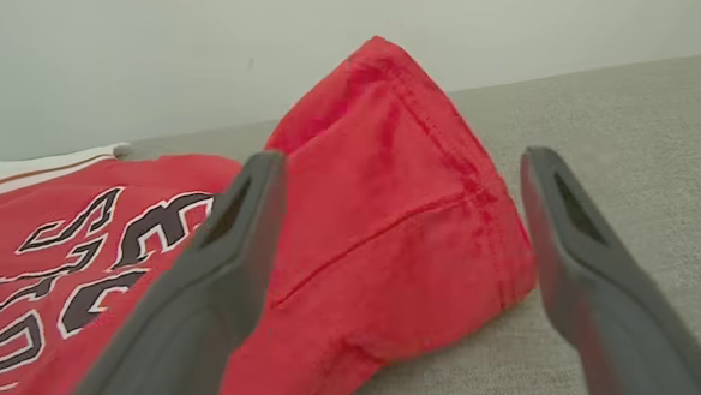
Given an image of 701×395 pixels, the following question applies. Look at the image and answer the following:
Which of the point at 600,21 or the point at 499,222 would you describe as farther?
the point at 600,21

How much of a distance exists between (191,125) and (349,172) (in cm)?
49.6

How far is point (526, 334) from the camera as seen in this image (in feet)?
0.805

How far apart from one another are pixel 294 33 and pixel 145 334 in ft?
1.891

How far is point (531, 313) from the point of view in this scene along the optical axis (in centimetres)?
25.2

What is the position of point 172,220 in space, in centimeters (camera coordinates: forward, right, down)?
(32.6, -9.2, 1.1)

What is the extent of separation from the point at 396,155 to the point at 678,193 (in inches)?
6.31

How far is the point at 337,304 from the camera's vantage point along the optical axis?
22.2cm

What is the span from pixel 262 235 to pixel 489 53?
564 millimetres

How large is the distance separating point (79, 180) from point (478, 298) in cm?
29.9

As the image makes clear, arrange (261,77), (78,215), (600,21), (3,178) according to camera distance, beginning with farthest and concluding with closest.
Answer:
(261,77) > (600,21) > (3,178) > (78,215)

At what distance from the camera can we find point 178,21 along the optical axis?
0.625 m

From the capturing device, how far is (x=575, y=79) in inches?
17.20

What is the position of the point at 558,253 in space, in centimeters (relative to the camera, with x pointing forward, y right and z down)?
(8.5, 3.0, 0.8)

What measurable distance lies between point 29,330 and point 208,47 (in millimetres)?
409

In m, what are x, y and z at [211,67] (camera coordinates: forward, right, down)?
(0.653, -0.151, -0.142)

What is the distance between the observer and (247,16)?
61.6cm

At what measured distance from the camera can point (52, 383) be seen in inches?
10.04

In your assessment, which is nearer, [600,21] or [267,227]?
[267,227]

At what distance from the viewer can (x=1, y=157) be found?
739 millimetres

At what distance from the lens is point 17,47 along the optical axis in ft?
2.158

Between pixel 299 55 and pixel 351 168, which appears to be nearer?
pixel 351 168

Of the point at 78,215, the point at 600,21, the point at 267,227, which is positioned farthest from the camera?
the point at 600,21
